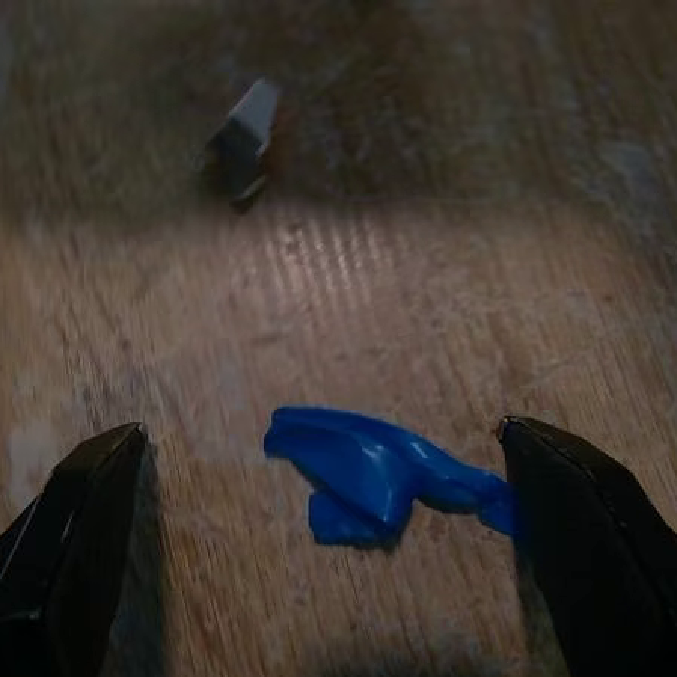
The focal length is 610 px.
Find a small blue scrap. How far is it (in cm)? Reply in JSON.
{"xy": [365, 466], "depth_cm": 10.6}
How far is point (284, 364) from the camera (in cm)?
11.8
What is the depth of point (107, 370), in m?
0.121
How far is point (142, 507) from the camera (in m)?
0.115
